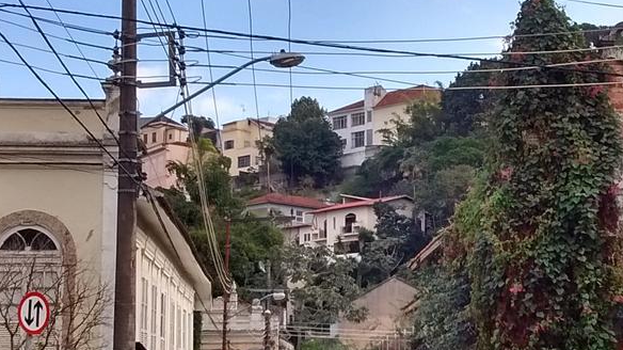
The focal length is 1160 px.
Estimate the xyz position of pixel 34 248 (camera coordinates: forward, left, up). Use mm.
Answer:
(18360, 4309, -1150)

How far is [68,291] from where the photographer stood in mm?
16442

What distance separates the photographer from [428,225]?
239ft

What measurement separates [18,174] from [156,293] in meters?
5.89

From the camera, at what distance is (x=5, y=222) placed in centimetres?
1833

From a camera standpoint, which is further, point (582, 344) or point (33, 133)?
point (33, 133)

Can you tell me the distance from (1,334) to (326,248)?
5830cm

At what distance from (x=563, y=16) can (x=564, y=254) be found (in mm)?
3291

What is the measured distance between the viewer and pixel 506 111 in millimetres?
15324

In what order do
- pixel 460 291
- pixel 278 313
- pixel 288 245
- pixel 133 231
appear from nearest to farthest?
1. pixel 133 231
2. pixel 460 291
3. pixel 278 313
4. pixel 288 245

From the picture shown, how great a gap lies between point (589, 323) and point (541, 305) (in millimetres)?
647

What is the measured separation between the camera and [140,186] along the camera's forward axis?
1455 cm

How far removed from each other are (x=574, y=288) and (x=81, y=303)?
7344 millimetres

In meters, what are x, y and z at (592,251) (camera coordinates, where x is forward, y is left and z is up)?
(14.56, -3.59, -0.97)

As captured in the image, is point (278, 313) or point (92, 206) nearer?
point (92, 206)

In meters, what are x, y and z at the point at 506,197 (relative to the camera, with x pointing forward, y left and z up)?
(15.07, -2.55, -0.30)

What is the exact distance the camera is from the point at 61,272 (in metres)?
17.9

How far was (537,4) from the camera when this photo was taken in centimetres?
1549

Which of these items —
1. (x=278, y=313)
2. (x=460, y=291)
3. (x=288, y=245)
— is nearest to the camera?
(x=460, y=291)

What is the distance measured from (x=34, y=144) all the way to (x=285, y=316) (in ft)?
142

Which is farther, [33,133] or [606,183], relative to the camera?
[33,133]

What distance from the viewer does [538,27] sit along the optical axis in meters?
15.5

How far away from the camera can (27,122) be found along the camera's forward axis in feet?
61.4
